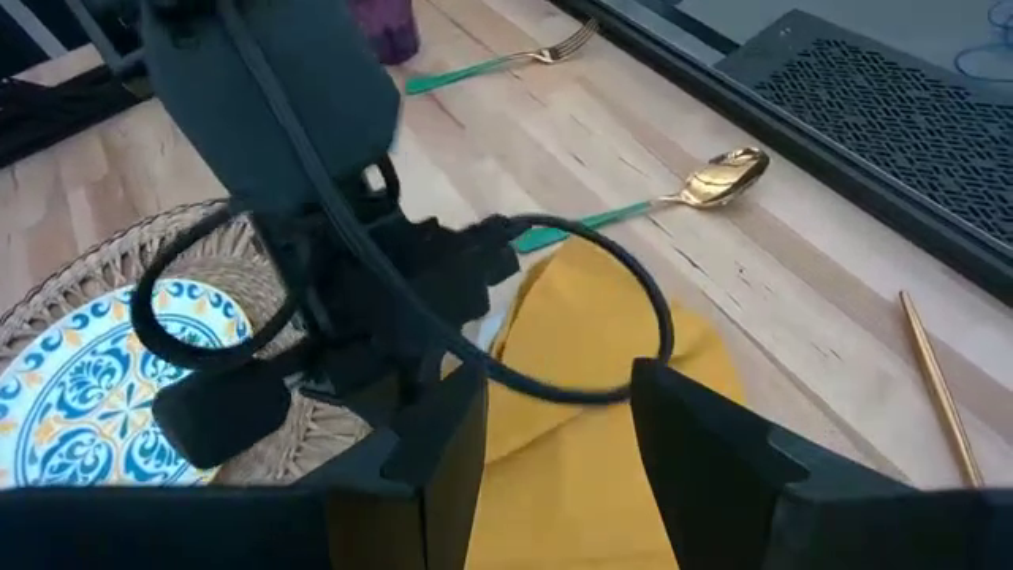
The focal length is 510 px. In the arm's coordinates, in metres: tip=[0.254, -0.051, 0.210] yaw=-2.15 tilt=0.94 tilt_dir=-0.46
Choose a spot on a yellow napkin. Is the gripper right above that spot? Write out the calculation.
Yellow napkin: pixel (567, 516)
Going straight down, the gripper lands at: (588, 528)
Gap right in the picture ~ -0.011 m
Gap up in the picture ~ 0.006 m
Picture right, in the arm's axes = (cos(yaw), sin(yaw)) = (cos(-2.15), sin(-2.15)) = (-0.547, -0.837)
Picture up, in the arm's axes = (-sin(yaw), cos(yaw)) = (0.837, -0.547)
Move = gap right * picture right + gap up * picture up = -0.011 * (-0.547, -0.837) + 0.006 * (0.837, -0.547) = (0.011, 0.006) m
Goal = tip + move = (0.254, -0.051) + (0.011, 0.006) = (0.265, -0.045) m
Distance to move = sqrt(0.011**2 + 0.006**2) = 0.013 m
Lined up (within 0.02 m)? 0.013 < 0.02, so yes
